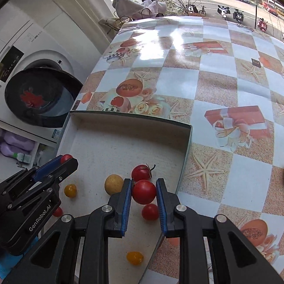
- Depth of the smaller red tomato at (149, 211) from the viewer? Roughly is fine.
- 14 cm.
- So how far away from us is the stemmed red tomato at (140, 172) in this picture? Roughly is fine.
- 15 cm.
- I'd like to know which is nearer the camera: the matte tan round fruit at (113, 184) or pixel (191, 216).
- Pixel (191, 216).
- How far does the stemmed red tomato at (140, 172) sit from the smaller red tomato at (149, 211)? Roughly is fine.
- 5 cm.
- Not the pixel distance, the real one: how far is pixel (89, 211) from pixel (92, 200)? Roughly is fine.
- 2 cm.
